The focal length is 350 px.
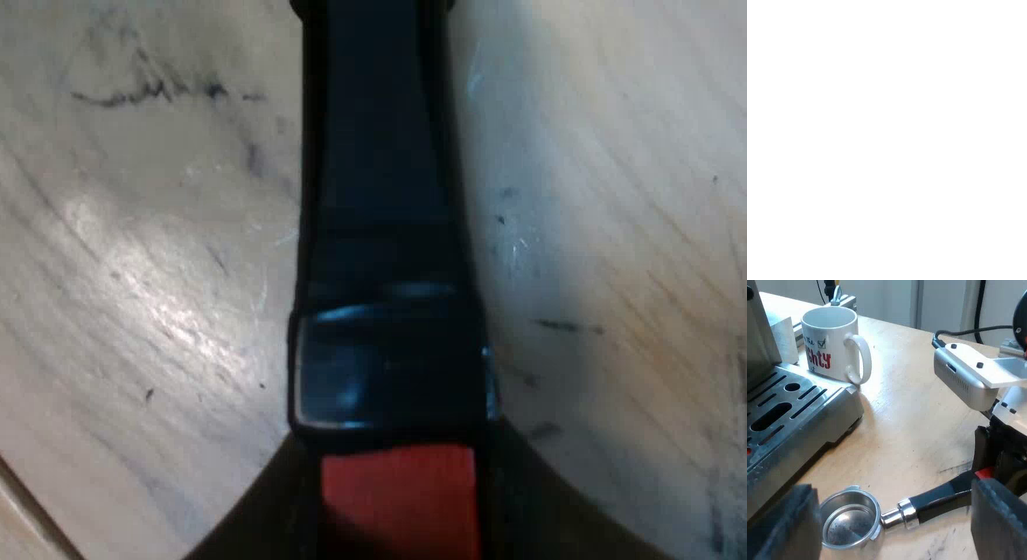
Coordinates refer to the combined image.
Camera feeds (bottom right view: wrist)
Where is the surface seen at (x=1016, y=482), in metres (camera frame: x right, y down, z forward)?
(0.114, 0.055, 0.312)

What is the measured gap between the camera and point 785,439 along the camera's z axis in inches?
14.31

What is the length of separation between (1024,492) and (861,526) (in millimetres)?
151

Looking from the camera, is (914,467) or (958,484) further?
(914,467)

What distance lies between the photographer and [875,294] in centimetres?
146.1

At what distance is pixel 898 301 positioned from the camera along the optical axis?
1.425 m

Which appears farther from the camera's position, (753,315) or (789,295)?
(789,295)

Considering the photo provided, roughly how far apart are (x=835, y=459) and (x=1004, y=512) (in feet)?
1.123

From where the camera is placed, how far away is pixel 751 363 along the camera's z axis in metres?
0.451

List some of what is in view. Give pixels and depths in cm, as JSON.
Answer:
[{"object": "espresso machine", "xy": [760, 432], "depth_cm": 37.2}, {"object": "holder", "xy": [851, 518], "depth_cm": 31.9}, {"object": "mug", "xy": [833, 341], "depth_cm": 49.6}, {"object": "table", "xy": [923, 413], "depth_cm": 49.3}]

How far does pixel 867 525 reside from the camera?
312 mm

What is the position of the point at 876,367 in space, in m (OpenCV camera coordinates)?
(-0.017, -0.087, 0.589)

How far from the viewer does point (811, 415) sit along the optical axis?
394 millimetres

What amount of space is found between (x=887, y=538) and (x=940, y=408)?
8.76 inches

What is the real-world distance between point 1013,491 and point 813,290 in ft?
4.541

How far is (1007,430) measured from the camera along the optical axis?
30.2 centimetres

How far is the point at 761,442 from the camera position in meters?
0.360

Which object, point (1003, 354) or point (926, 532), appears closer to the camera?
point (926, 532)
